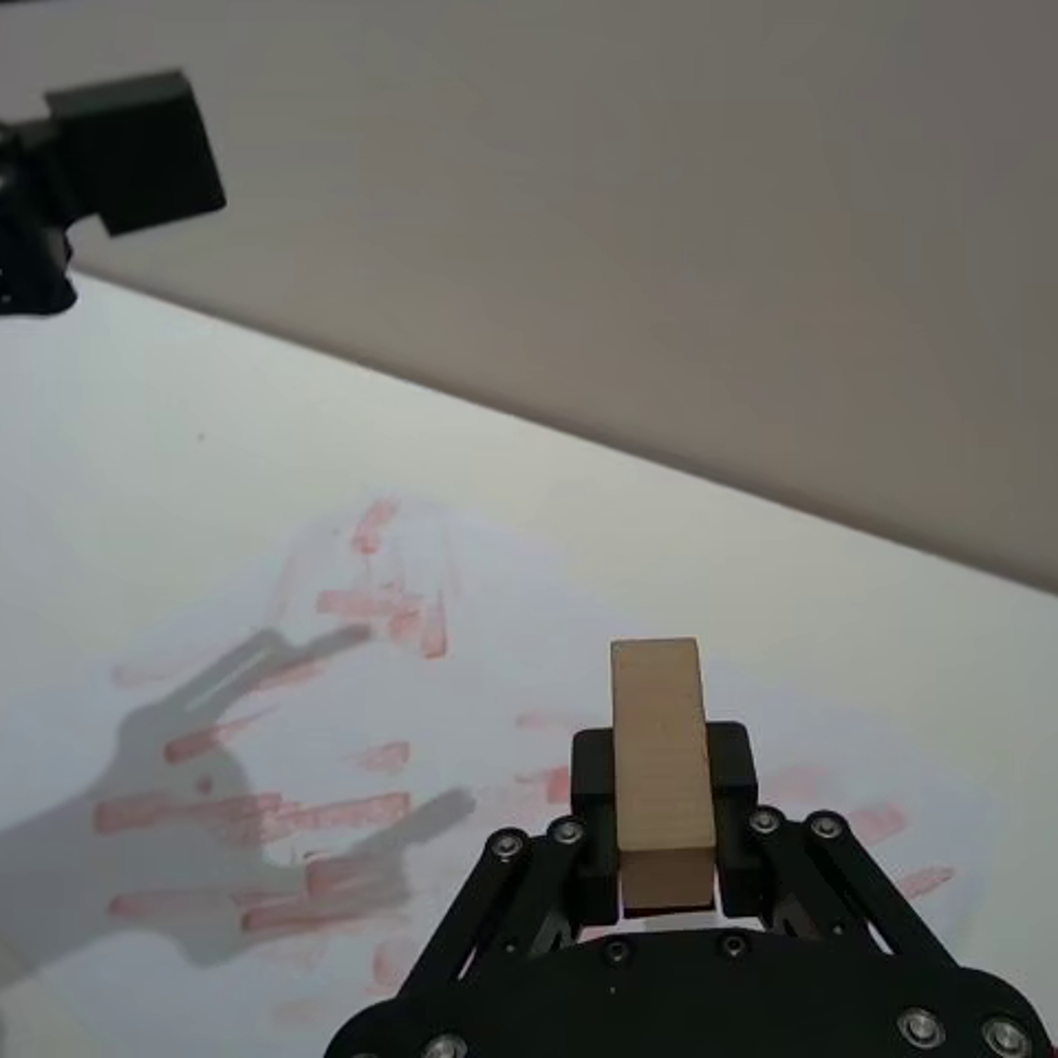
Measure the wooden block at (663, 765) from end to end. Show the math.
Actual size ~ 5.1 cm
Endpoints: (658, 641), (669, 909)
Apparent size = sqrt((669 - 658)**2 + (909 - 641)**2) = 268 px
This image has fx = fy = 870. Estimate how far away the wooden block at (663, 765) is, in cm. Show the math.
Depth = focal length * actual size / apparent size = 870 * 5.1 / 268 = 16.6 cm
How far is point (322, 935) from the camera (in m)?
0.246
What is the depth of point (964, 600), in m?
0.349
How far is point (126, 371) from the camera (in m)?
0.435
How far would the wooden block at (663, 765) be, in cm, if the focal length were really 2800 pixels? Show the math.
Depth = focal length * actual size / apparent size = 2800 * 5.1 / 268 = 53.3 cm
